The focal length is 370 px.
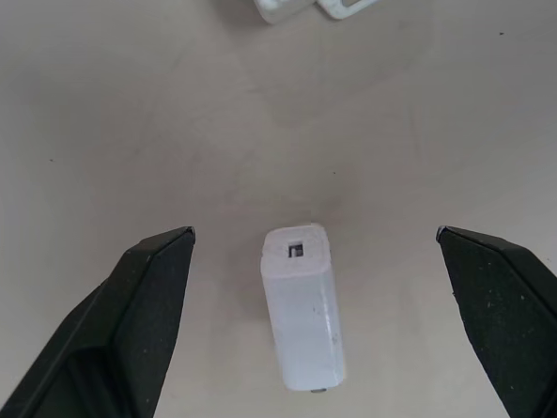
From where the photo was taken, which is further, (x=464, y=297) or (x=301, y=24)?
(x=301, y=24)

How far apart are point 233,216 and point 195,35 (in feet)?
0.209

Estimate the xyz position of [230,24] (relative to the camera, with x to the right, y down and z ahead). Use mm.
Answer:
(-15, -59, 118)

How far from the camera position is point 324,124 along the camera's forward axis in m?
0.130

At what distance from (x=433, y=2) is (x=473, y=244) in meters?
0.078

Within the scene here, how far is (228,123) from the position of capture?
130 millimetres

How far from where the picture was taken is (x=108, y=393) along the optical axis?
61mm

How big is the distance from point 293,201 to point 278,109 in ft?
0.111

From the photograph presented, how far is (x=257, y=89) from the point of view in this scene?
12.6cm

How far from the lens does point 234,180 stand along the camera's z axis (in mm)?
137

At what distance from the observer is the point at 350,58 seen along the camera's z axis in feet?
0.398

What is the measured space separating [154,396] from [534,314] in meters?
0.073

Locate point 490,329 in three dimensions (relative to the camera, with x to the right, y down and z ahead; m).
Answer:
(0.046, 0.026, 0.078)

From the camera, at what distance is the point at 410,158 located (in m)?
0.133

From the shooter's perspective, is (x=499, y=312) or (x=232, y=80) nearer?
(x=499, y=312)

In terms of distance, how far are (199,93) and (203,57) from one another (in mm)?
12

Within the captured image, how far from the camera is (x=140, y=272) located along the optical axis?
0.070 meters

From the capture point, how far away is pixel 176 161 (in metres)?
0.135

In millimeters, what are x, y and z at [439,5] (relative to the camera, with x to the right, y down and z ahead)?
(50, -63, 114)

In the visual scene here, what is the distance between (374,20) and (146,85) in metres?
0.078
